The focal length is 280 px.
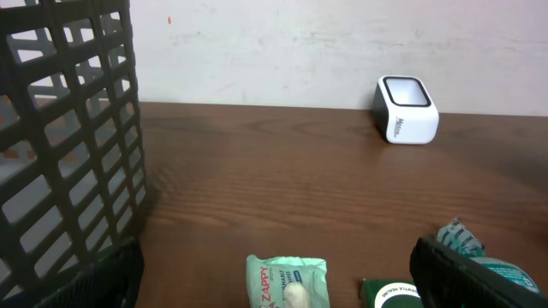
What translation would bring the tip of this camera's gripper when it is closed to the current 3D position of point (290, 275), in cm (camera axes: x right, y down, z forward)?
(1.3, 6.8, 13.8)

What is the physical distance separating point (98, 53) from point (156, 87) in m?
0.412

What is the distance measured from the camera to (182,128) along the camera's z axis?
49.5cm

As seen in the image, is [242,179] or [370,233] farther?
[242,179]

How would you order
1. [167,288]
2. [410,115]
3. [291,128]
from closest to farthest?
[167,288]
[410,115]
[291,128]

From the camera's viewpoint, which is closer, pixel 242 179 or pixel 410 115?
pixel 242 179

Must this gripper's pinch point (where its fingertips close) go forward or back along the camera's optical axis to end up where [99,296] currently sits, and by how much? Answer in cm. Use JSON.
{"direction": "back", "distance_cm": 2.0}

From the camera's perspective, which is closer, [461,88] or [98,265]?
[98,265]

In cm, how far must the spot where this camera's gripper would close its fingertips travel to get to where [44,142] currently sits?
14.1

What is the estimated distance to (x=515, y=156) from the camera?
18.22 inches

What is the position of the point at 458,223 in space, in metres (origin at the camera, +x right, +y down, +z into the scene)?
(0.186, 0.070, 0.281)

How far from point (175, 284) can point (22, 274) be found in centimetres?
12.6

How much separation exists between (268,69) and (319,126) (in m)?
0.155

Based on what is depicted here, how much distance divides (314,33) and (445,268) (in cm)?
51.6

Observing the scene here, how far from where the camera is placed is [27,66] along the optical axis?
13.2 centimetres

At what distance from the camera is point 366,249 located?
0.296 meters

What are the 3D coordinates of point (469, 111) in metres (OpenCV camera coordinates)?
(0.424, -0.095, 0.603)

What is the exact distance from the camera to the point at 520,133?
53.6 cm

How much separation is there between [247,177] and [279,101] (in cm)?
25.3

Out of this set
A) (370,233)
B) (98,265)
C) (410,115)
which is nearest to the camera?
(98,265)

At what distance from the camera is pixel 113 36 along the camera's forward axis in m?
0.203

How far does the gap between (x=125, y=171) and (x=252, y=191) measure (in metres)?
0.156

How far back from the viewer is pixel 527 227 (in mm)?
332

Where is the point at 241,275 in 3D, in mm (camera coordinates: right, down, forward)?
(-33, 115, 265)

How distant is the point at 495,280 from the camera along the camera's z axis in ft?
0.219

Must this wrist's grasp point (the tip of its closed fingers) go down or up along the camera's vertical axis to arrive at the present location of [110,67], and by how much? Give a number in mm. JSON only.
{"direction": "up", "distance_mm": 99}

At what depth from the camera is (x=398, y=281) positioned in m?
0.240
